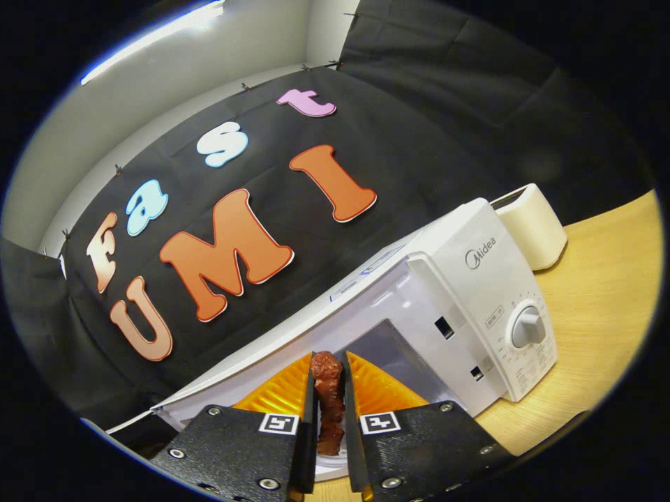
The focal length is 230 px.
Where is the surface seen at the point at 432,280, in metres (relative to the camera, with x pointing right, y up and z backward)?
(0.067, -0.023, -0.140)

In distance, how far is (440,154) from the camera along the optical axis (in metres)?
0.690

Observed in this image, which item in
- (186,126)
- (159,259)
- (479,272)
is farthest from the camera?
(186,126)

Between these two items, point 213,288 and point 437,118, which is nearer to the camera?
point 213,288

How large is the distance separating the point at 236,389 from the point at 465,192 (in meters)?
0.848

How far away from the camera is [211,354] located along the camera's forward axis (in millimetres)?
508

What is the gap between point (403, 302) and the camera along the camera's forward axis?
0.503 feet

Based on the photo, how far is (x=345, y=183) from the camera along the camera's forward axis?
2.113 ft

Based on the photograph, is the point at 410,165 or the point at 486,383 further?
the point at 410,165

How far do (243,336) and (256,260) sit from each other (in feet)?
0.808

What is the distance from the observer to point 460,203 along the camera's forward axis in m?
0.660

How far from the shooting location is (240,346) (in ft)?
1.733

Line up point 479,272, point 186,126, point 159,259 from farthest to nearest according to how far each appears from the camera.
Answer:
point 186,126, point 159,259, point 479,272

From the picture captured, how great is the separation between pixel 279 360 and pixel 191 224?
0.624 meters

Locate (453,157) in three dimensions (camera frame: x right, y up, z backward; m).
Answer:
(0.455, 0.404, -0.689)

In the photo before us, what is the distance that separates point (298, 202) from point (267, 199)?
9.3 cm

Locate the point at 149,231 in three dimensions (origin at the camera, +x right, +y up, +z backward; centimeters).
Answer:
(-62.4, 8.0, -55.1)

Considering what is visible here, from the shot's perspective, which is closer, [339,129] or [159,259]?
[159,259]

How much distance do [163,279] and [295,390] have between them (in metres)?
0.672

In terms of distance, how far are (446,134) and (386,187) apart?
0.429 metres

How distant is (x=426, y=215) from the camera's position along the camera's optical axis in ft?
2.113

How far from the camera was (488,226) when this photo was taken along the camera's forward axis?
0.139m

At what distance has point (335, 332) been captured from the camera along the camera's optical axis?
5.90 inches
